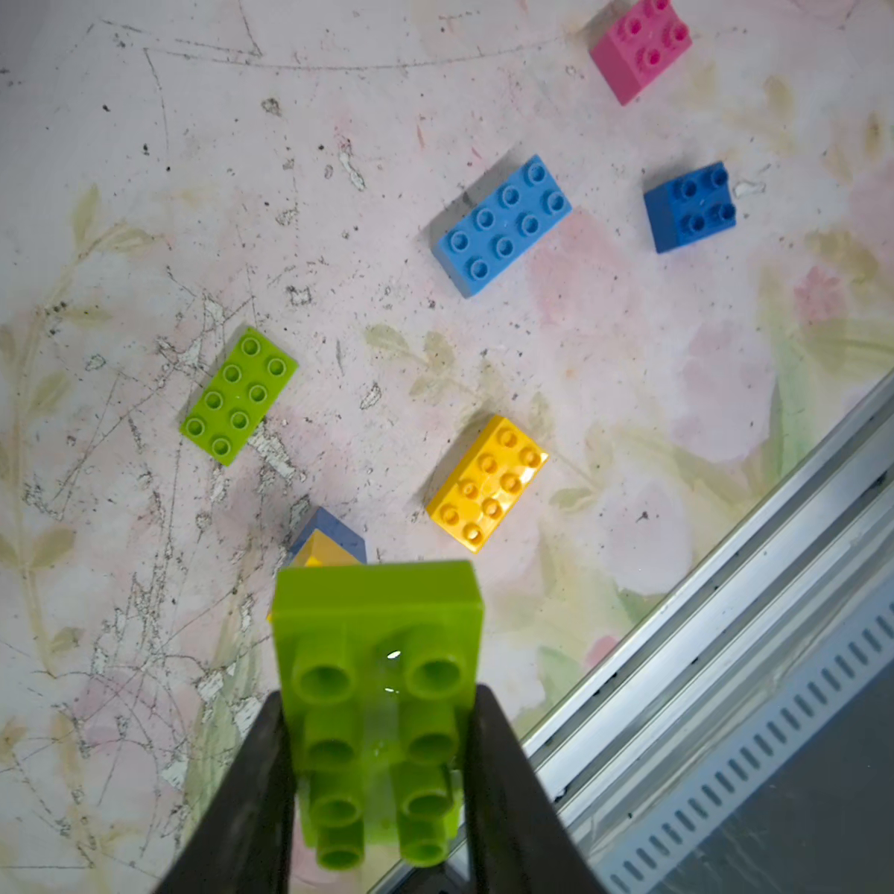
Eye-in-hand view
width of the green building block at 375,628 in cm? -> 3.0 centimetres
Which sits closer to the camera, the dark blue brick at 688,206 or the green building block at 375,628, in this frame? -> the green building block
